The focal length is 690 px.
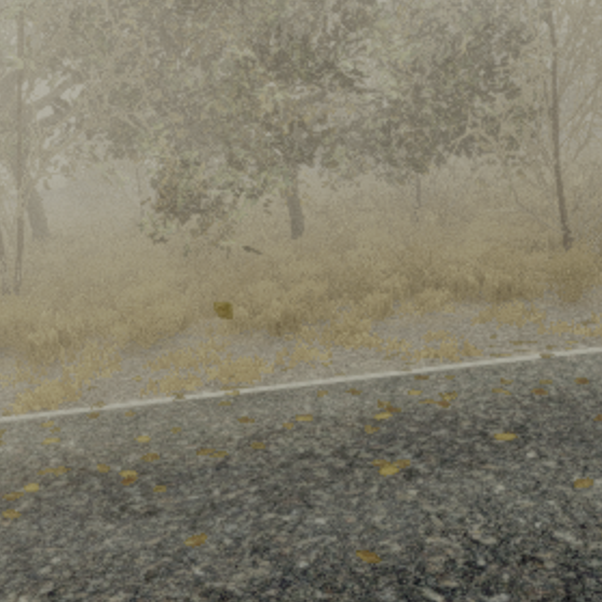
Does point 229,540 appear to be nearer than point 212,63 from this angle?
Yes

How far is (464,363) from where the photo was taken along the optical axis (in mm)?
7123

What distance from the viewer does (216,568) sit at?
3859 millimetres

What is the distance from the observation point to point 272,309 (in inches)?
360

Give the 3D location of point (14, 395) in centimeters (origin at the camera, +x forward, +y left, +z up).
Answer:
(757, 332, -111)

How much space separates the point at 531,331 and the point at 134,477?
530 centimetres

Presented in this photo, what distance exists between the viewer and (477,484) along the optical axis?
15.2 ft

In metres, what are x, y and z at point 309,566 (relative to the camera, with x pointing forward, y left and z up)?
(3.84, -0.03, -1.50)

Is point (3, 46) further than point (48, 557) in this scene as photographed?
Yes

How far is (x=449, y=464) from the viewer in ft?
16.1

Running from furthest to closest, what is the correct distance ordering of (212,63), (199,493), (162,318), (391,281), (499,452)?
(212,63)
(391,281)
(162,318)
(499,452)
(199,493)

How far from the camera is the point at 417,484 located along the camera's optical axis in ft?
15.3

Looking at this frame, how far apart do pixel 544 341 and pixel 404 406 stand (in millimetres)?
2726

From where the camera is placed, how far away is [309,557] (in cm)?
392

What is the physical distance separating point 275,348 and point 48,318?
3.60m

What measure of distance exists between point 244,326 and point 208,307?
69.3 inches

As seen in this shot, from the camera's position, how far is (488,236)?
13.3 metres

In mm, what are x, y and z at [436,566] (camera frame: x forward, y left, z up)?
(3799, -716, -1451)

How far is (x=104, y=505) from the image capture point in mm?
4611

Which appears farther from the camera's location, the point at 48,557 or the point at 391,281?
the point at 391,281

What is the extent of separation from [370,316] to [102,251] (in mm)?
9037

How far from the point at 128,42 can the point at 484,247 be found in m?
6.87

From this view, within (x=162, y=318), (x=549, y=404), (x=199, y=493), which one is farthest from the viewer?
(x=162, y=318)
